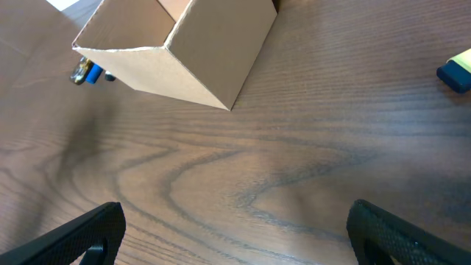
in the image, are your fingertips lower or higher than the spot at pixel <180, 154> lower
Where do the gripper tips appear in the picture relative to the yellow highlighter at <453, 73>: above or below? below
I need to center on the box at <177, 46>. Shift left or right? left
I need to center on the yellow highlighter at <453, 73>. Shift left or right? right
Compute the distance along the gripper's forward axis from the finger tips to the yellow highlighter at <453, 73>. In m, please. around 0.086 m
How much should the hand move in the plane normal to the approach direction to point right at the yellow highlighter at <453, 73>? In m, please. right: 0.144 m; up: 0.041 m
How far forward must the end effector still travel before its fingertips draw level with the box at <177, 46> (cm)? around 12.3 cm
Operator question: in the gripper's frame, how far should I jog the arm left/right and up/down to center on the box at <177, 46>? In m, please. left: 0.044 m; up: 0.054 m
